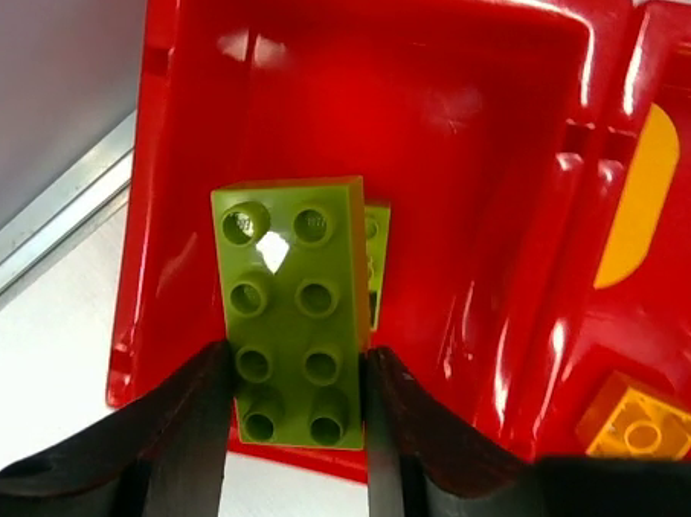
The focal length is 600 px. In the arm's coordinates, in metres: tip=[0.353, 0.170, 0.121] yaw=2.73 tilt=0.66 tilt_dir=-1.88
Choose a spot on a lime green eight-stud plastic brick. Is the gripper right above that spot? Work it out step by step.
Lime green eight-stud plastic brick: at (292, 290)
Going straight down, the gripper lands at: (293, 358)
Error right in the image: about 0.001 m
Error up in the image: about 0.020 m
Image right, in the arm's axes = (cos(yaw), sin(yaw)) = (cos(2.73), sin(2.73)) = (-0.916, 0.400)
Image up, in the arm's axes = (-sin(yaw), cos(yaw)) = (-0.400, -0.916)
Move = error right * image right + error up * image up = 0.001 * (-0.916, 0.400) + 0.020 * (-0.400, -0.916) = (-0.009, -0.018) m
Target = tip + move = (0.353, 0.170) + (-0.009, -0.018) = (0.344, 0.152) m
Distance to move = sqrt((-0.009)^2 + (-0.018)^2) = 0.02012 m
Lined up (within 0.02 m)? 0.02012 >= 0.02, so no
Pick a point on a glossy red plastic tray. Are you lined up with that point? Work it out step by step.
Glossy red plastic tray: at (446, 98)
Going straight down, the gripper lands at: (293, 358)
Error right in the image: about 0.046 m
Error up in the image: about 0.070 m
Image right, in the arm's axes = (cos(yaw), sin(yaw)) = (cos(2.73), sin(2.73)) = (-0.916, 0.400)
Image up, in the arm's axes = (-sin(yaw), cos(yaw)) = (-0.400, -0.916)
Move = error right * image right + error up * image up = 0.046 * (-0.916, 0.400) + 0.070 * (-0.400, -0.916) = (-0.070, -0.046) m
Target = tip + move = (0.353, 0.170) + (-0.070, -0.046) = (0.283, 0.124) m
Distance to move = sqrt((-0.070)^2 + (-0.046)^2) = 0.084 m
Lined up (within 0.02 m)? 0.084 >= 0.02, so no
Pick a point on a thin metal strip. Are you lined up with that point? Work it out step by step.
Thin metal strip: at (17, 243)
Going straight down, the gripper lands at: (293, 358)
Error right in the image: about -0.146 m
Error up in the image: about 0.008 m
Image right, in the arm's axes = (cos(yaw), sin(yaw)) = (cos(2.73), sin(2.73)) = (-0.916, 0.400)
Image up, in the arm's axes = (-sin(yaw), cos(yaw)) = (-0.400, -0.916)
Move = error right * image right + error up * image up = -0.146 * (-0.916, 0.400) + 0.008 * (-0.400, -0.916) = (0.131, -0.066) m
Target = tip + move = (0.353, 0.170) + (0.131, -0.066) = (0.484, 0.104) m
Distance to move = sqrt(0.131^2 + (-0.066)^2) = 0.147 m
Lined up (within 0.02 m)? 0.147 >= 0.02, so no
